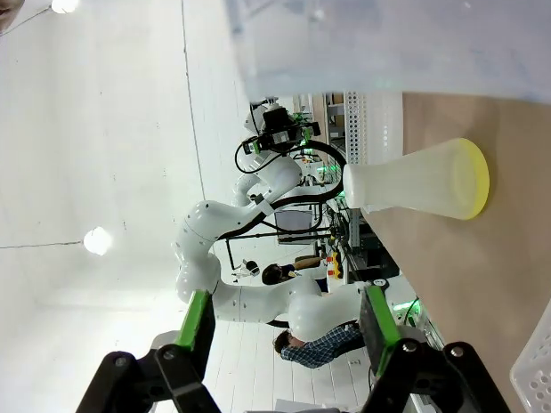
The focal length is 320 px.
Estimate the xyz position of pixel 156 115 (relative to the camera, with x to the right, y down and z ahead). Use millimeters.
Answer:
(-1565, -1206, 3906)

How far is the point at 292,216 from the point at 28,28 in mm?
4313

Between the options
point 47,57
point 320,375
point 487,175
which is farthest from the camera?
point 47,57

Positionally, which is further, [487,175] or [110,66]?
[110,66]

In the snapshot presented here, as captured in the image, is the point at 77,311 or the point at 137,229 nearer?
the point at 77,311

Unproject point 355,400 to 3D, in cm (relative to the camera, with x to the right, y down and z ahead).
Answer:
(73.1, 175.6, 248.2)

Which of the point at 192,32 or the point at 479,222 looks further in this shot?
the point at 192,32

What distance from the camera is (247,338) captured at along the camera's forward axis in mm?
3224

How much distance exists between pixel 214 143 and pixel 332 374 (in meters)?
3.122

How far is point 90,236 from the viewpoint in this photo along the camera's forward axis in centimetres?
417.8

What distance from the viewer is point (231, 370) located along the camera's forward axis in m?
2.807

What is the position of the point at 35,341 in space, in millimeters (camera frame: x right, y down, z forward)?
(-2816, 1555, 2750)

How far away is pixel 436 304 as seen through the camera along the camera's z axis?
0.486 meters

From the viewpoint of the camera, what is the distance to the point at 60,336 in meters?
2.928

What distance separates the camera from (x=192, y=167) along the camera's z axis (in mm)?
4203

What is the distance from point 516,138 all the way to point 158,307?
398.3 centimetres

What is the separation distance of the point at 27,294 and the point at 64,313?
67.0cm

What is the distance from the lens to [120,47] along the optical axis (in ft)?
11.610

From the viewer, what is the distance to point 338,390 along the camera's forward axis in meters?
2.602

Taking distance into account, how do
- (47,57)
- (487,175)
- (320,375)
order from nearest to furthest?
1. (487,175)
2. (320,375)
3. (47,57)

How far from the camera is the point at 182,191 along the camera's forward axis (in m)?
4.278

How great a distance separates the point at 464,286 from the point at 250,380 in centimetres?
281.2

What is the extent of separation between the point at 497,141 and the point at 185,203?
14.155 ft
